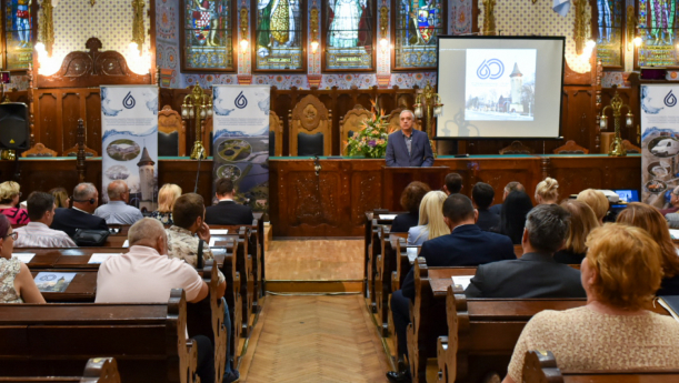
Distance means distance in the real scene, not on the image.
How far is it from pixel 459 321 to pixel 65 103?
407 inches

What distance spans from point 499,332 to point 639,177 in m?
7.40

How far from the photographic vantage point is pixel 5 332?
2265mm

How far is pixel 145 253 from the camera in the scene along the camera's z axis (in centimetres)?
284

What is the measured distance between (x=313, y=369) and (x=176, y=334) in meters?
1.87

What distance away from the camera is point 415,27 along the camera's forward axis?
502 inches

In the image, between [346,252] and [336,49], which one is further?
[336,49]

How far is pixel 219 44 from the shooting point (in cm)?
1272

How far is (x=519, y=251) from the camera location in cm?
444

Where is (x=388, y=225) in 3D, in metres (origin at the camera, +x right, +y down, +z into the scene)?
(0.39, 0.27, 5.19)

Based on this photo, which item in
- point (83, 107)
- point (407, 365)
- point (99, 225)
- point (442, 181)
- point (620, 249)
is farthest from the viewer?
point (83, 107)

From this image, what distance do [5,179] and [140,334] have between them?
6.96 meters

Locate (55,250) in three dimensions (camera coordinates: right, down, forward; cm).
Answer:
(-171, 35, 381)

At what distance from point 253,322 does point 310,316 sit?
1.56 ft

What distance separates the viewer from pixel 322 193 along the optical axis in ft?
26.6

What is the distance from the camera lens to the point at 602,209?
4020 mm

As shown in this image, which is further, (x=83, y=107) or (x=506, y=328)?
(x=83, y=107)

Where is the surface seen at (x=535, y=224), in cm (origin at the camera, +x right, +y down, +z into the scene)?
(79, 13, 268)

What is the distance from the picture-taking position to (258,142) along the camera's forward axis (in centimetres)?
783

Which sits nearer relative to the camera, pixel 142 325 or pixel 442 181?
pixel 142 325

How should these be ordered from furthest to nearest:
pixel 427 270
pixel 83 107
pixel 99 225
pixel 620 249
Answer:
pixel 83 107 → pixel 99 225 → pixel 427 270 → pixel 620 249

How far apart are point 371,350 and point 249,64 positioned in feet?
30.5

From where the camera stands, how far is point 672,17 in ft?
42.8
